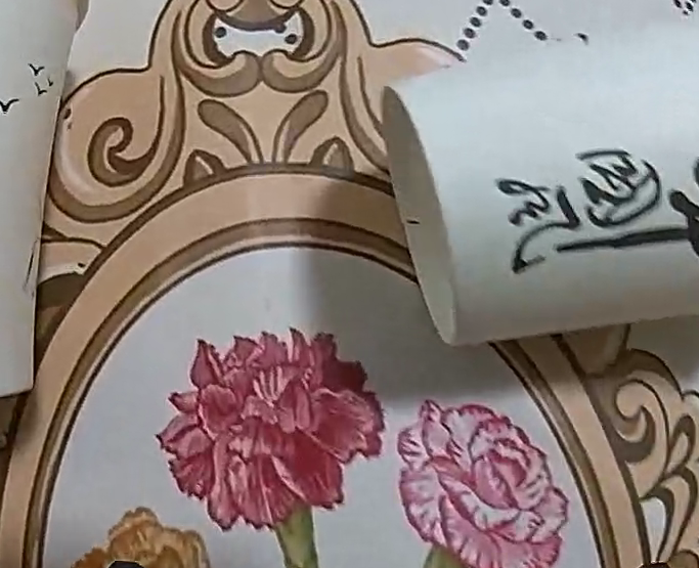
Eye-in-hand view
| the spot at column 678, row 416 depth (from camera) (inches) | 6 |
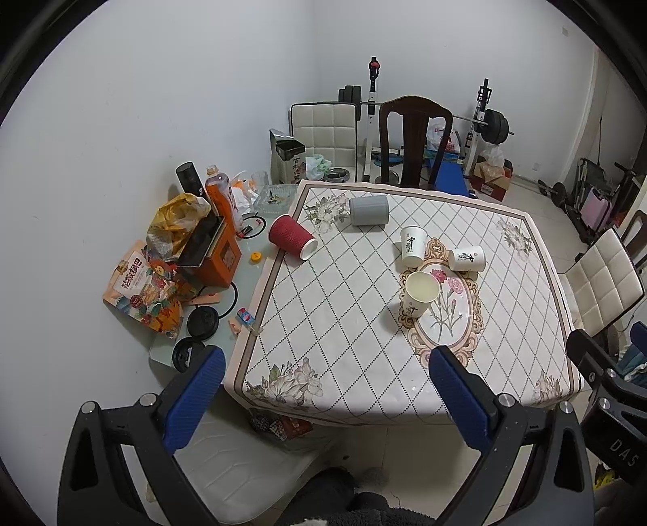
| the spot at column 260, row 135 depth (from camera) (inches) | 40 |
